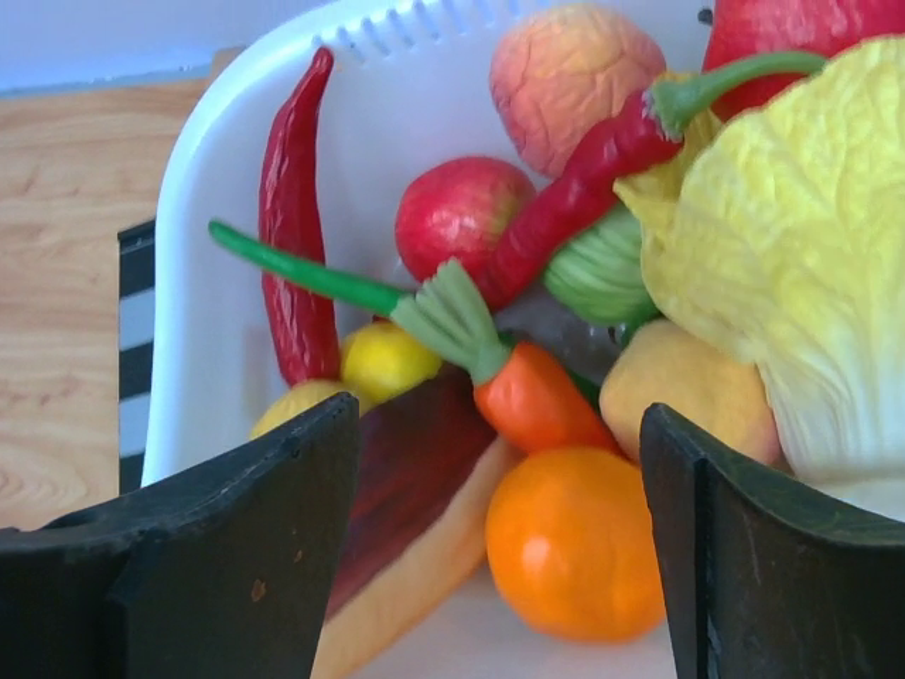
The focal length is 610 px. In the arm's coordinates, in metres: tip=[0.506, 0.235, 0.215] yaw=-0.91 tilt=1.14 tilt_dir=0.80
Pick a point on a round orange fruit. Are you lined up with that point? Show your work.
Round orange fruit: pixel (571, 559)
Going straight down, the gripper lands at: (598, 444)
Offset right in the picture ≈ -0.004 m
Offset up in the picture ≈ -0.044 m
Picture right, in the arm's axes = (cos(yaw), sin(yaw)) = (cos(-0.91), sin(-0.91)) = (0.614, -0.790)
Picture up, in the arm's axes = (-sin(yaw), cos(yaw)) = (0.790, 0.614)
Move = offset right * picture right + offset up * picture up = -0.004 * (0.614, -0.790) + (-0.044) * (0.790, 0.614) = (-0.037, -0.024) m
New position = tip + move = (0.506, 0.235) + (-0.037, -0.024) = (0.469, 0.211) m
Length of the move = sqrt((-0.037)^2 + (-0.024)^2) = 0.044 m
Lined up (within 0.02 m)? 0.044 >= 0.02, so no
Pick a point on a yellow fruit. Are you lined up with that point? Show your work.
Yellow fruit: pixel (389, 361)
Going straight down, the gripper lands at: (598, 444)
Offset right in the picture ≈ -0.101 m
Offset up in the picture ≈ 0.043 m
Picture right, in the arm's axes = (cos(yaw), sin(yaw)) = (cos(-0.91), sin(-0.91)) = (0.614, -0.790)
Picture up, in the arm's axes = (-sin(yaw), cos(yaw)) = (0.790, 0.614)
Move = offset right * picture right + offset up * picture up = -0.101 * (0.614, -0.790) + 0.043 * (0.790, 0.614) = (-0.028, 0.106) m
New position = tip + move = (0.506, 0.235) + (-0.028, 0.106) = (0.478, 0.341) m
Length of the move = sqrt((-0.028)^2 + 0.106^2) = 0.110 m
Lined up (within 0.02 m)? 0.110 >= 0.02, so no
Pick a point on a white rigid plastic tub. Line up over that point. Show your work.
White rigid plastic tub: pixel (406, 112)
Going straight down, the gripper lands at: (598, 444)
Offset right in the picture ≈ -0.079 m
Offset up in the picture ≈ 0.156 m
Picture right, in the arm's axes = (cos(yaw), sin(yaw)) = (cos(-0.91), sin(-0.91)) = (0.614, -0.790)
Picture up, in the arm's axes = (-sin(yaw), cos(yaw)) = (0.790, 0.614)
Move = offset right * picture right + offset up * picture up = -0.079 * (0.614, -0.790) + 0.156 * (0.790, 0.614) = (0.075, 0.158) m
New position = tip + move = (0.506, 0.235) + (0.075, 0.158) = (0.581, 0.393) m
Length of the move = sqrt(0.075^2 + 0.158^2) = 0.175 m
Lined up to begin with (within 0.02 m)? 0.175 >= 0.02, so no
